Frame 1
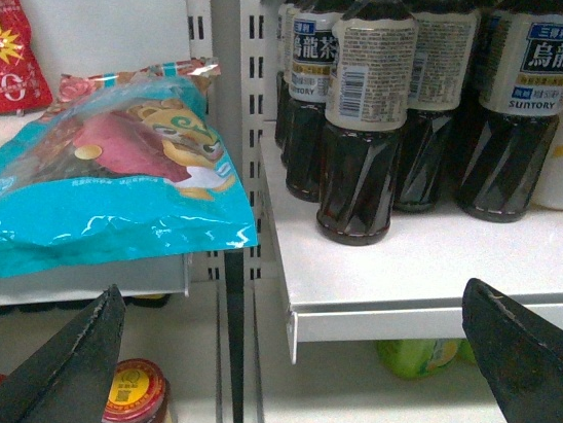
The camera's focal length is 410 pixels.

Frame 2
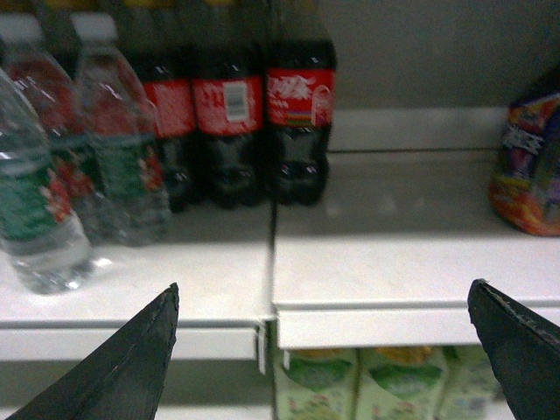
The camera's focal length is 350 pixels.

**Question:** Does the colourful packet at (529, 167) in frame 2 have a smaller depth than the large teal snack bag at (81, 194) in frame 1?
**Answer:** nope

